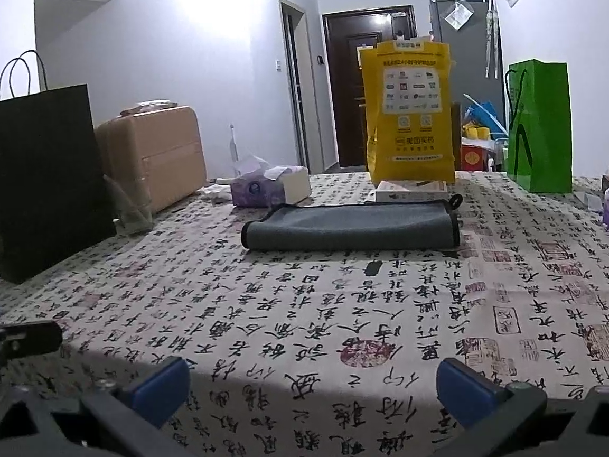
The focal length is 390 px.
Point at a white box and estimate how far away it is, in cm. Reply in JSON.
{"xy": [391, 191], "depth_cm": 68.8}
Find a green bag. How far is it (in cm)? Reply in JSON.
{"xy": [537, 86], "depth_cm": 60.2}
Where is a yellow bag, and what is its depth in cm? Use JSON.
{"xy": [405, 74], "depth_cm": 67.9}
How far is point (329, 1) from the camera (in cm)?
420.2
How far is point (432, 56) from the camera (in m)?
0.673
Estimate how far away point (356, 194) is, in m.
0.790
